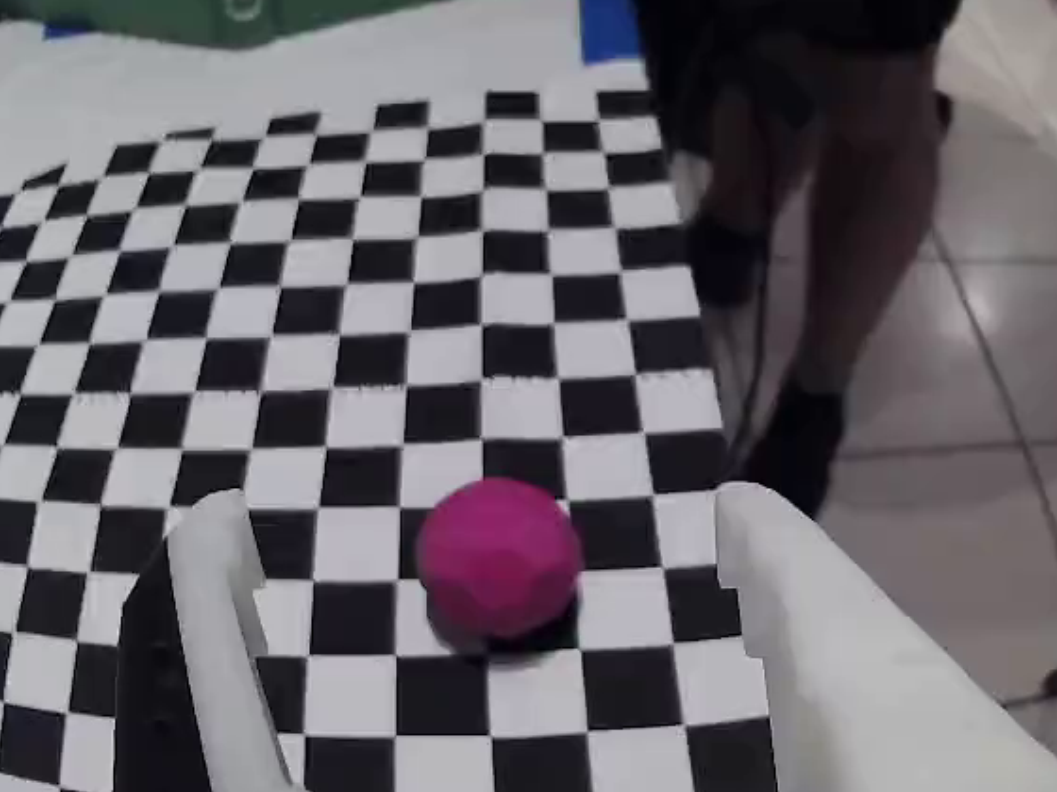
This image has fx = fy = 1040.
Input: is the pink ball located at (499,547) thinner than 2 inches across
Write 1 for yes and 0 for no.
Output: 1
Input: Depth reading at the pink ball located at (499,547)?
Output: Approximately 7.7 inches.
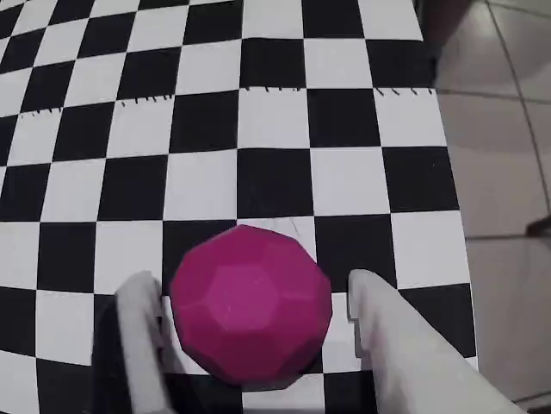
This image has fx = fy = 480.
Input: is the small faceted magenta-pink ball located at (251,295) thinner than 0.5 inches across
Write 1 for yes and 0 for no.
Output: 0
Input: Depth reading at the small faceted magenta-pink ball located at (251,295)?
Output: Approximately 3.2 inches.
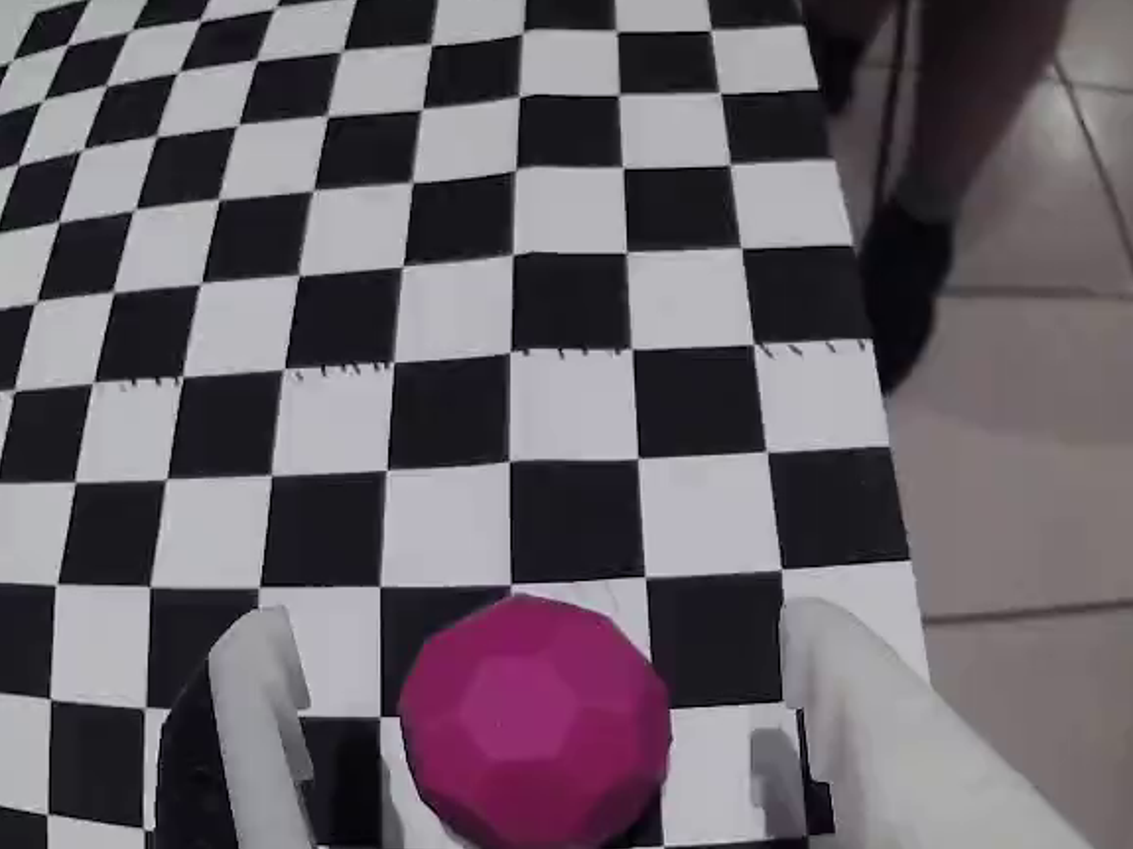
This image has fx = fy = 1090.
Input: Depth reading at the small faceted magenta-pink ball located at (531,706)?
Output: Approximately 4.6 inches.
